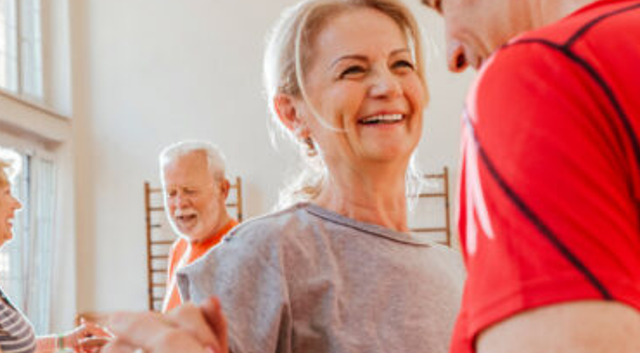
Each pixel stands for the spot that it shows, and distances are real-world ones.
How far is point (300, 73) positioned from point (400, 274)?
1.21 feet

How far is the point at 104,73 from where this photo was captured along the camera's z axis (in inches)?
373

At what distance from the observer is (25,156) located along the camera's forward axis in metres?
8.85

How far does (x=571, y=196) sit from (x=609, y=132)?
6 cm

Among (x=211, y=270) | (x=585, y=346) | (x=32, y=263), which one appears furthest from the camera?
(x=32, y=263)

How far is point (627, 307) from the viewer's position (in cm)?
65

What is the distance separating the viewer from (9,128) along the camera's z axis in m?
8.39

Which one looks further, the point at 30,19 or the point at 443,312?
the point at 30,19

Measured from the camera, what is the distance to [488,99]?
27.8 inches

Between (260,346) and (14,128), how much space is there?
25.2ft

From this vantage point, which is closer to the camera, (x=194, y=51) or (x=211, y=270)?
(x=211, y=270)

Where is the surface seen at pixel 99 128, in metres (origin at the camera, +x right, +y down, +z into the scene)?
(-2.05, -0.44, 9.39)

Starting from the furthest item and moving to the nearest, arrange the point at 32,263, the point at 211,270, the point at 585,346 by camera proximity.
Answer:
the point at 32,263, the point at 211,270, the point at 585,346

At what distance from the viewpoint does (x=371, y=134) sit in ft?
5.00

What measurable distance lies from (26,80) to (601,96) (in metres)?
8.96

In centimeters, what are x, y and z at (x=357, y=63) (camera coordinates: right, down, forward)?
(6, -17, 154)

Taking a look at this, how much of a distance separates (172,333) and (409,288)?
59cm

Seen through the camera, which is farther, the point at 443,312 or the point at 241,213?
the point at 241,213

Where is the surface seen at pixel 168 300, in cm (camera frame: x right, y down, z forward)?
(-50, 41, 333)

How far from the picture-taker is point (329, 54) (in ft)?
5.06

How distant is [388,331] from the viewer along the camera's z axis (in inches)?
51.9

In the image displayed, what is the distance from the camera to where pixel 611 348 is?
0.64 m

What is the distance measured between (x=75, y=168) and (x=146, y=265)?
43.8 inches
